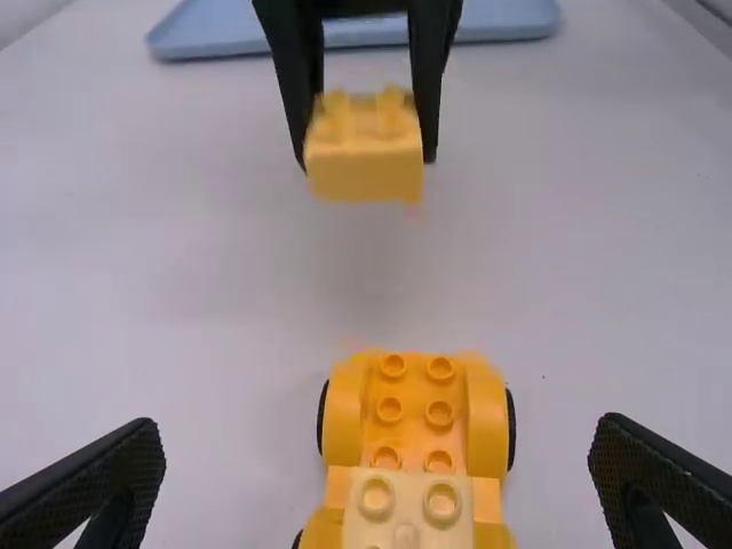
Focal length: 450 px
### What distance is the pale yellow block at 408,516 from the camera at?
108 mm.

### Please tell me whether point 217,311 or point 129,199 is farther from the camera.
Point 129,199.

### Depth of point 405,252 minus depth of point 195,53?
-174 mm.

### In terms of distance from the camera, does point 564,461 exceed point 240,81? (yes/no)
No.

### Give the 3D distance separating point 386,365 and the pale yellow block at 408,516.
55 mm.

